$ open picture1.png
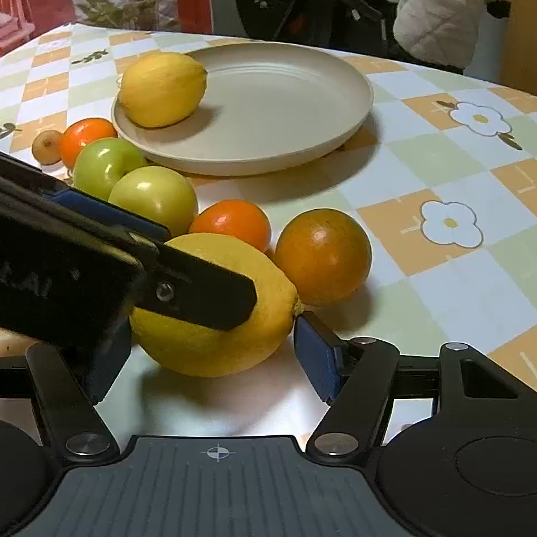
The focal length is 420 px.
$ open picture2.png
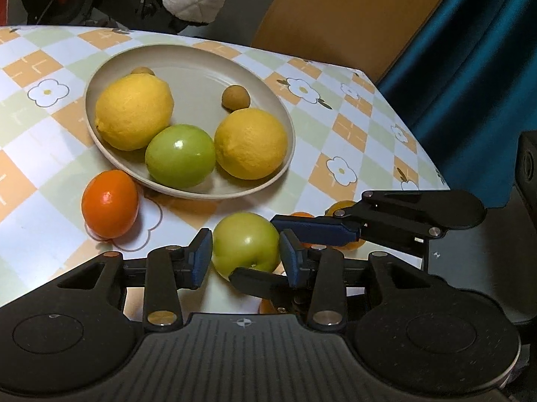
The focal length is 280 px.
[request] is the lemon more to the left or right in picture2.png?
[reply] left
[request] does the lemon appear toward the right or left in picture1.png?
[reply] left
